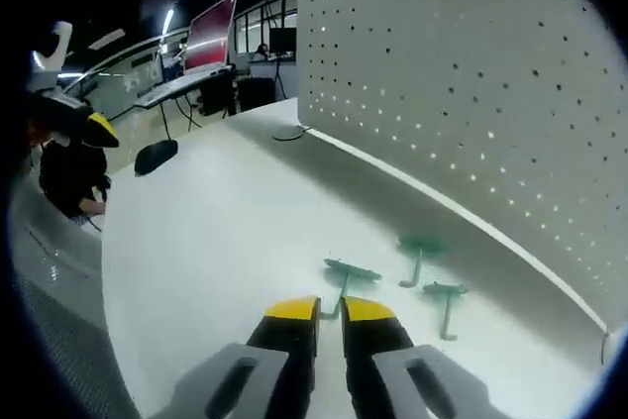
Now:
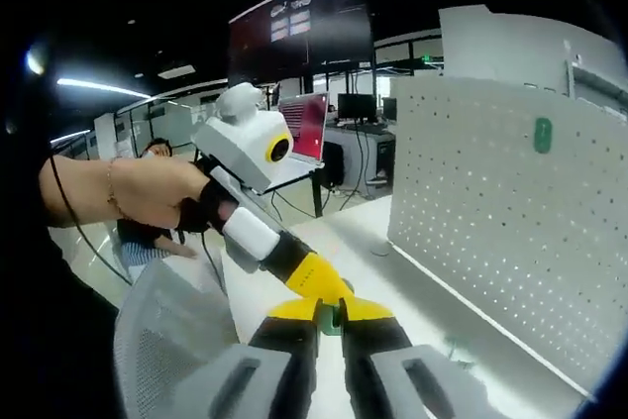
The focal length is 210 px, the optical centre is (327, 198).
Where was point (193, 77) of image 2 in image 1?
[123, 41]
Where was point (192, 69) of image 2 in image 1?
[122, 33]
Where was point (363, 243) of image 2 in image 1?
[264, 130]
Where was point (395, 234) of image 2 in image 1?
[305, 110]
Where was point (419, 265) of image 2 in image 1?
[343, 146]
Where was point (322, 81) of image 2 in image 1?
[257, 25]
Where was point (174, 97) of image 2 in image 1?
[106, 67]
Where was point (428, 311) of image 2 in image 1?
[360, 199]
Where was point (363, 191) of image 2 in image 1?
hidden
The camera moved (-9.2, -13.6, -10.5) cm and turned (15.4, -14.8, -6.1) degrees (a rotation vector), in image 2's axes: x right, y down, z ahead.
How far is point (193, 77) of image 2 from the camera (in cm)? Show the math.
In image 1: (123, 41)
Lens distortion: too large to triangulate
Estimated depth ≈ 418.1 cm
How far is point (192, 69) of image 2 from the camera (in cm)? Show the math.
In image 1: (122, 33)
Lens distortion: too large to triangulate
Estimated depth ≈ 378.6 cm
